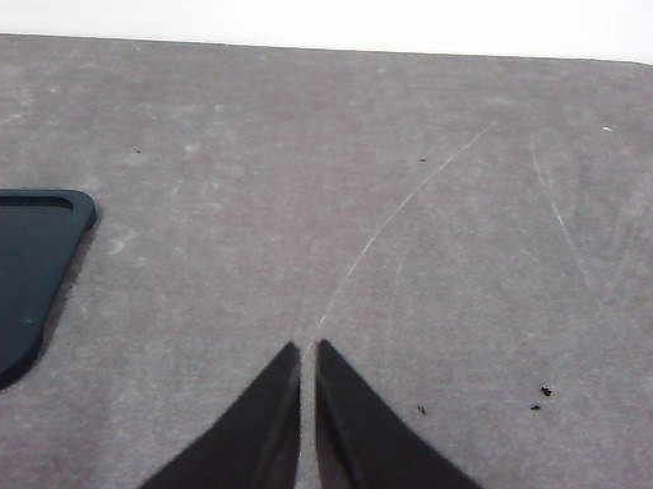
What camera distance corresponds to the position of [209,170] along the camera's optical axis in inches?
16.70

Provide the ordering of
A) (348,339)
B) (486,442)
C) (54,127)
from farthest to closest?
1. (54,127)
2. (348,339)
3. (486,442)

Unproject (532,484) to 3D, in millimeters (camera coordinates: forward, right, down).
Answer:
(237, 82, 95)

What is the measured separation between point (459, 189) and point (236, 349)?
227 millimetres

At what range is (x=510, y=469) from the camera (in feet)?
0.79

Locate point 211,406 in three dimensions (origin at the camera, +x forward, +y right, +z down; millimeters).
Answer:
(252, -50, 71)

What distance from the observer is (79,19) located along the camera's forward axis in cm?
64.3

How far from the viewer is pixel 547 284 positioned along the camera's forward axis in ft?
1.13

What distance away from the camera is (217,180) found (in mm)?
413

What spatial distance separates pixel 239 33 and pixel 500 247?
0.44 metres

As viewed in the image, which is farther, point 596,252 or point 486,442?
point 596,252

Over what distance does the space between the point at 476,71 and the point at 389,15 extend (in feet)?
0.39

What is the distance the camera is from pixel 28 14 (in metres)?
0.64

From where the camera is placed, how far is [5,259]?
0.31 metres

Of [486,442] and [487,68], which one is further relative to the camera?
[487,68]

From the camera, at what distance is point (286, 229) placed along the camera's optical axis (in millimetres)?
368

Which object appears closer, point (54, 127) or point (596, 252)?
point (596, 252)

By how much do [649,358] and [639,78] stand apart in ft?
1.64

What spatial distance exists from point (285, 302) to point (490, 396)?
112mm

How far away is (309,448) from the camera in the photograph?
9.39 inches

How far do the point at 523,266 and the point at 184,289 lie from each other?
20.3cm

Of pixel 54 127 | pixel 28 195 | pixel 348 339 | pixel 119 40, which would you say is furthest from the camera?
pixel 119 40

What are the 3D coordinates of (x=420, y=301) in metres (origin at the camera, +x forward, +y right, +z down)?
(0.322, 0.052, 0.031)
